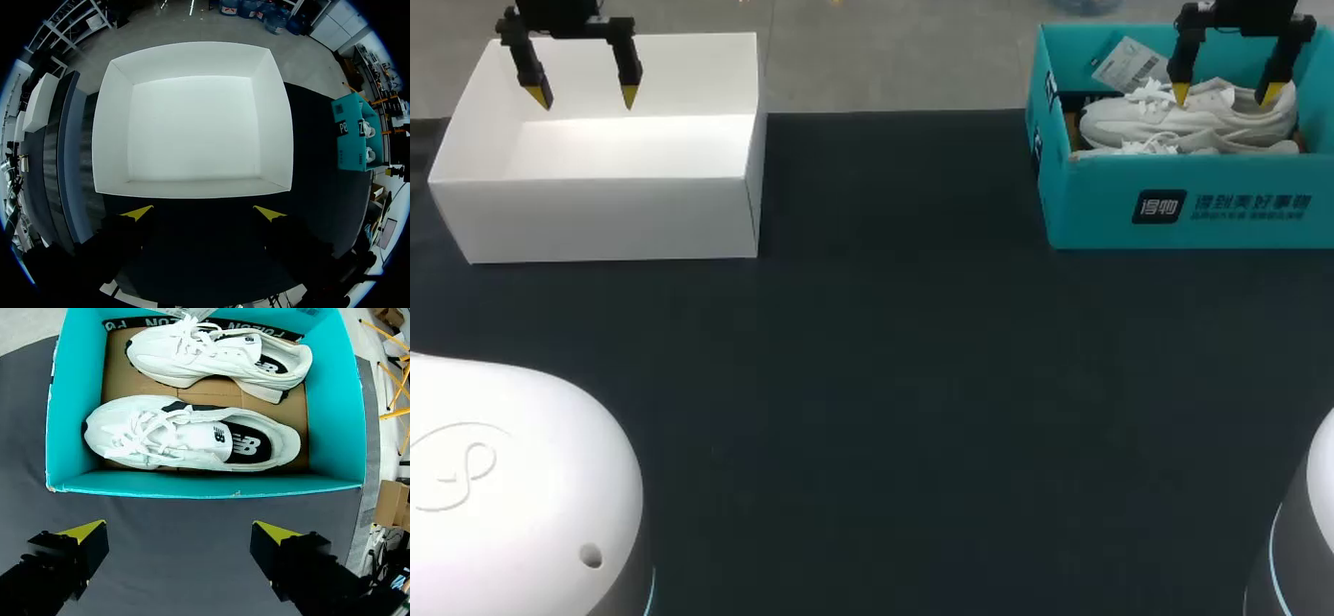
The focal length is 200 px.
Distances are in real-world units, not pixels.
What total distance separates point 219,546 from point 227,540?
0.060 feet

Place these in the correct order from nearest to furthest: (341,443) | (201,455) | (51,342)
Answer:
(201,455) < (341,443) < (51,342)

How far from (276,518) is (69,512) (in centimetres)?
40.7

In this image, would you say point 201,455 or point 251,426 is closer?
point 201,455

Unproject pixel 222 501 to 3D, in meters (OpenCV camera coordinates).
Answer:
(0.032, 0.070, 0.354)

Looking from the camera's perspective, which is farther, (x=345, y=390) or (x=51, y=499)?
(x=51, y=499)

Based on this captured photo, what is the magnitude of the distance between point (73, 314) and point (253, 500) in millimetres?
415

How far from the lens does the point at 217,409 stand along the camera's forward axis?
258 mm

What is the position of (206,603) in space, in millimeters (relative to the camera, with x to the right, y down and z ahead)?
(13, 313, 368)

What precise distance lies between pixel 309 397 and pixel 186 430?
262 millimetres

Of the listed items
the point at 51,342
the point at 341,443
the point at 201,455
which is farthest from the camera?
the point at 51,342

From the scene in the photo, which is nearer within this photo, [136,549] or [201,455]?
[201,455]

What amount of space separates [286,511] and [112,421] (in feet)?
1.135

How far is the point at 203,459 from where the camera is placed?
0.226 metres

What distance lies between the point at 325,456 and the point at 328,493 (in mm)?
128

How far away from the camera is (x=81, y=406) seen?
0.237 m

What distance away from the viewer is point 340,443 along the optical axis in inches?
10.56

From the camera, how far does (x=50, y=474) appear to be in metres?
0.170

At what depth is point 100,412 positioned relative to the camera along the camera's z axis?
0.777 ft

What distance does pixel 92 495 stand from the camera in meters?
0.325

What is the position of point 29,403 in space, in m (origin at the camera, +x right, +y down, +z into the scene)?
(-0.369, -0.121, 0.292)

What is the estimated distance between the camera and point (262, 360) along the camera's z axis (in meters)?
0.299

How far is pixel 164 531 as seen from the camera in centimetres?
34.5
